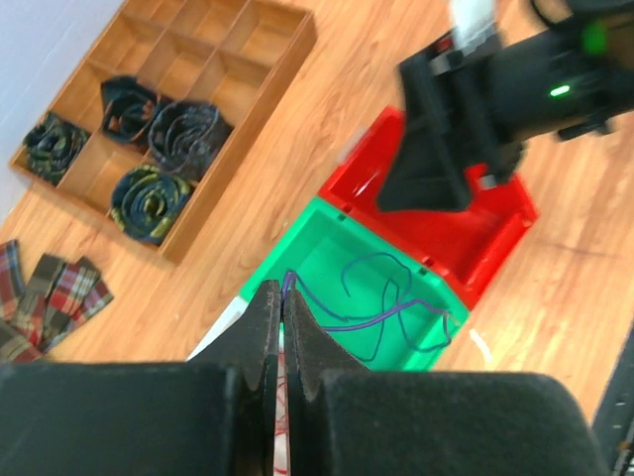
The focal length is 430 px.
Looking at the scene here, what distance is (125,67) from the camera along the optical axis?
1.884 feet

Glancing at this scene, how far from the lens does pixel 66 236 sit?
0.527 m

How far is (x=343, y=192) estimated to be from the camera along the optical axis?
0.441m

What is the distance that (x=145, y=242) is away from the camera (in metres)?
0.448

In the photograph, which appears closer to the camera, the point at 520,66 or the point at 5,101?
the point at 520,66

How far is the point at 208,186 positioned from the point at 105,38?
0.283 meters

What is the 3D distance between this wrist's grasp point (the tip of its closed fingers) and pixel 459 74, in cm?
17.6

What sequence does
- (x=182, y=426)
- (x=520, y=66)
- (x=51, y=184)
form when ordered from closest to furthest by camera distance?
1. (x=182, y=426)
2. (x=520, y=66)
3. (x=51, y=184)

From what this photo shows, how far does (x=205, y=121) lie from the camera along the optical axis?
48.0cm

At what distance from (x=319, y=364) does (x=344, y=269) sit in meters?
0.386

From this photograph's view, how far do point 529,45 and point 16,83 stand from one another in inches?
21.39

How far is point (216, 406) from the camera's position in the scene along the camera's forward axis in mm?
33

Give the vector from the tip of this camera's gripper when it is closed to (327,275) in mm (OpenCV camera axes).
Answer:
(22, 21, 321)

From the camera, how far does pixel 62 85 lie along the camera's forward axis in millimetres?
543

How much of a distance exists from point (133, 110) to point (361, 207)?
303mm

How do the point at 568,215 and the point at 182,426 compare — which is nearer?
the point at 182,426

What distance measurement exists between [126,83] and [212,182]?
0.536 feet

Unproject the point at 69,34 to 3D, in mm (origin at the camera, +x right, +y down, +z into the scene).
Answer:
(-317, -261, 523)

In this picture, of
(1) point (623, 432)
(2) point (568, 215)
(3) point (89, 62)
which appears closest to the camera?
(1) point (623, 432)

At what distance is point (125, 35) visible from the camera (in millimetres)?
580

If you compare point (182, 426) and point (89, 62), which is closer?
point (182, 426)

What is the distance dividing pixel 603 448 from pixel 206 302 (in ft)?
1.344

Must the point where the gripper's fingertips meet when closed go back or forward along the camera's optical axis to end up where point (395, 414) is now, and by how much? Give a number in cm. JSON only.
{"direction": "back", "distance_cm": 11.6}

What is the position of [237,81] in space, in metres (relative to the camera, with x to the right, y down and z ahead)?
(-0.106, -0.205, 0.558)

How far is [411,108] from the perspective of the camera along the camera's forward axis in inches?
10.55

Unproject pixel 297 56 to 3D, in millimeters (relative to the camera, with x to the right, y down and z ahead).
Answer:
(-25, -227, 536)

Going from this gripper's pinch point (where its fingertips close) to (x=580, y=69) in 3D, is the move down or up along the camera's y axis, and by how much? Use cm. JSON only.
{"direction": "up", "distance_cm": 10.5}
